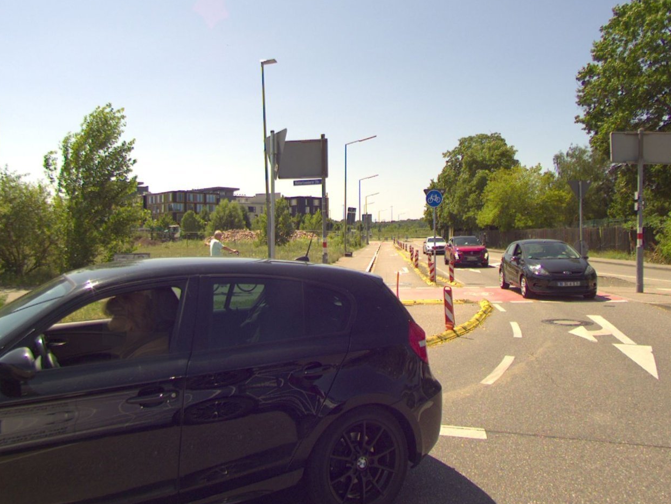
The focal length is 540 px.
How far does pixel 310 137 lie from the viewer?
15537mm

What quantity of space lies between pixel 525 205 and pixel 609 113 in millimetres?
11411

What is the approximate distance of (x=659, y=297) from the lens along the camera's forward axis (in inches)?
523

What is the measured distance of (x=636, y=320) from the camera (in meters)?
10.2

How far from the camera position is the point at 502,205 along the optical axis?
55.8 m

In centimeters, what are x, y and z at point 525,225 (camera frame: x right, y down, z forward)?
(1863, -258, 5458)

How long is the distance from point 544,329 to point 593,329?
0.79 m

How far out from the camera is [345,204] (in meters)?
40.9

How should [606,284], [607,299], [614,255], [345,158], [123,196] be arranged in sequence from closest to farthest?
1. [607,299]
2. [606,284]
3. [123,196]
4. [614,255]
5. [345,158]

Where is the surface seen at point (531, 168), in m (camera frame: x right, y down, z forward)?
(21.06, -8.75, 59.49)

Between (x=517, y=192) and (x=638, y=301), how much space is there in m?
45.7

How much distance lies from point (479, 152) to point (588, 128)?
19.0 metres

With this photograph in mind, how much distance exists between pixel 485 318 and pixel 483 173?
180ft

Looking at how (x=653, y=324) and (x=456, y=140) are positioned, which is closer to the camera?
(x=653, y=324)

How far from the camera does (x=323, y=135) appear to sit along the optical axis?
1547 cm

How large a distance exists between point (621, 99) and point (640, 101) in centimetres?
117

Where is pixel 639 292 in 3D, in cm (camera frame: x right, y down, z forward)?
(782, 97, 1460)

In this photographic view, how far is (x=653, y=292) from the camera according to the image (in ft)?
47.6

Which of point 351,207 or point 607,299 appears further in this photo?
point 351,207

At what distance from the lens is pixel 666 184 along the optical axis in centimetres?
4386

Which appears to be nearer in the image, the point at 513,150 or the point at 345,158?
the point at 345,158

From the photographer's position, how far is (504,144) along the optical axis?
65.9 m

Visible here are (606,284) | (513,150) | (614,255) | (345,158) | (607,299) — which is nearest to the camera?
(607,299)
